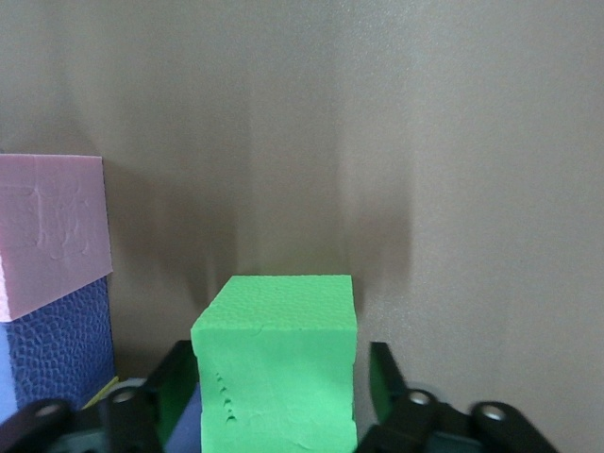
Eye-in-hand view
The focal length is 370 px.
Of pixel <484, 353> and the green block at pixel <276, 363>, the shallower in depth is the green block at pixel <276, 363>.
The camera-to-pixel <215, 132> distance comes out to seventeen centimetres.
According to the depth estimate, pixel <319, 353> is twelve centimetres from the camera.
